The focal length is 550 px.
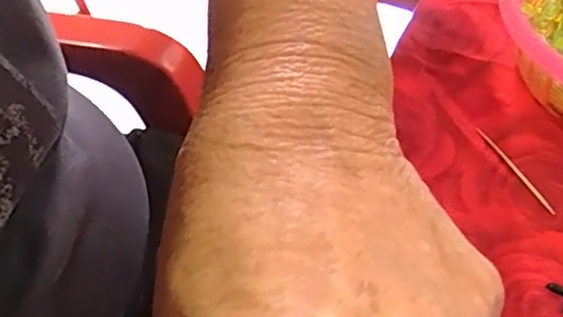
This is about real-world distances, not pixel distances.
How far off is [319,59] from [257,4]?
0.021m

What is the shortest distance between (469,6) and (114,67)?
0.239m

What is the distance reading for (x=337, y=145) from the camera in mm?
129

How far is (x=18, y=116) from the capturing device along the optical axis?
0.647 ft

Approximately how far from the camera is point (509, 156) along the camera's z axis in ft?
0.878

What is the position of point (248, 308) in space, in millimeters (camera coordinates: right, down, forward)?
(-6, 29, 108)

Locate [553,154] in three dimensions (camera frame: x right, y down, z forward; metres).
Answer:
(0.138, -0.002, 0.260)

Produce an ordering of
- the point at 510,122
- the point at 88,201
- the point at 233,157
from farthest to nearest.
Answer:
1. the point at 510,122
2. the point at 88,201
3. the point at 233,157

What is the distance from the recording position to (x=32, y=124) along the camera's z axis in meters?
0.204

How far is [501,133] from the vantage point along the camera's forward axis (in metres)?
0.278

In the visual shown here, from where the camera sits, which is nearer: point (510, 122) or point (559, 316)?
point (559, 316)

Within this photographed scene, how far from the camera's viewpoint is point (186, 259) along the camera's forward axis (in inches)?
4.90

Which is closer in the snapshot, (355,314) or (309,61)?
(355,314)

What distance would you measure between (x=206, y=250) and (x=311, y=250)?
0.078ft

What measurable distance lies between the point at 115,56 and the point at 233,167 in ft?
0.923

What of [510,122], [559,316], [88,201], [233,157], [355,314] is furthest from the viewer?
[510,122]

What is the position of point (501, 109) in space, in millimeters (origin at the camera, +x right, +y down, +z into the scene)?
(121, -27, 286)

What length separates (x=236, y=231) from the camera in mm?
119

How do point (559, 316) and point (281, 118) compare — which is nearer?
point (281, 118)

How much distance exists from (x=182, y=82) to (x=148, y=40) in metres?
0.035

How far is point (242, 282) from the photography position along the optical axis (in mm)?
113

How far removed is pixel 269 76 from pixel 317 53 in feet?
0.048

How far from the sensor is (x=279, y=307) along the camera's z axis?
0.106 m
